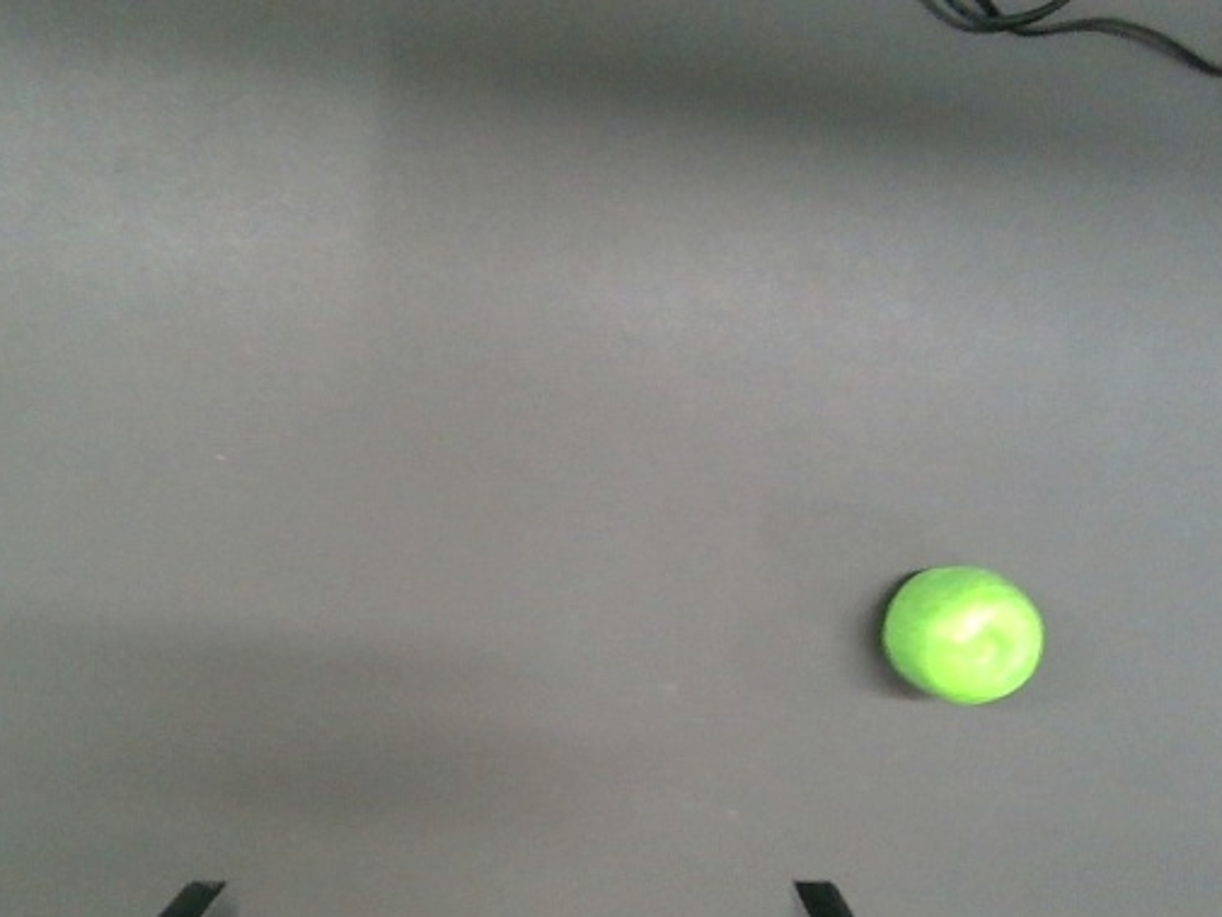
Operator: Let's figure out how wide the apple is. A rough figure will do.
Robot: Approximately 8 cm.
